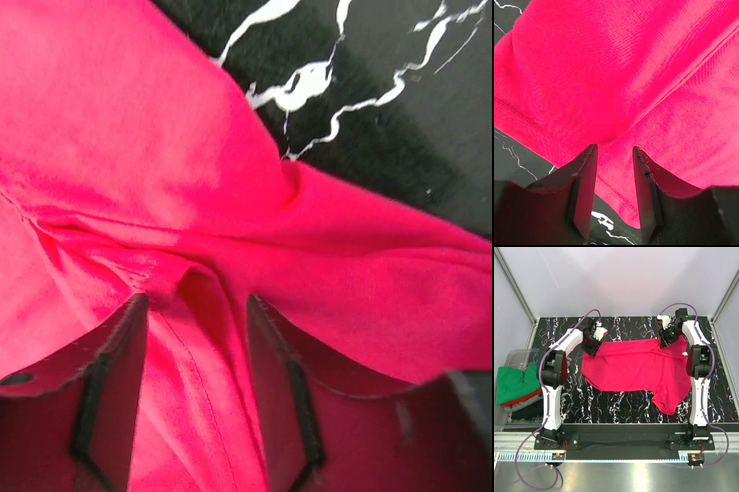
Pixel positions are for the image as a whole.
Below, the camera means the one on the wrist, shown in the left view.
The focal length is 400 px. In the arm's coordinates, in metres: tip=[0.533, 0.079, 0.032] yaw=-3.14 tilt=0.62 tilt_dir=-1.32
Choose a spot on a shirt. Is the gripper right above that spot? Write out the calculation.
Shirt: at (73, 132)
Where the gripper would land: (200, 293)
Error right in the image ≈ -0.051 m
Error up in the image ≈ 0.061 m
Image right, in the arm's axes = (cos(yaw), sin(yaw)) = (cos(-3.14), sin(-3.14)) = (-1.000, -0.002)
Image up, in the arm's axes = (-sin(yaw), cos(yaw)) = (0.002, -1.000)
Move = error right × image right + error up × image up = -0.051 × (-1.000, -0.002) + 0.061 × (0.002, -1.000) = (0.051, -0.061) m
New position = tip + move = (0.533, 0.079) + (0.051, -0.061) = (0.584, 0.018) m
Length of the move = √(0.051² + (-0.061)²) = 0.080 m
Lined up (within 0.02 m)? 0.080 ≥ 0.02, so no
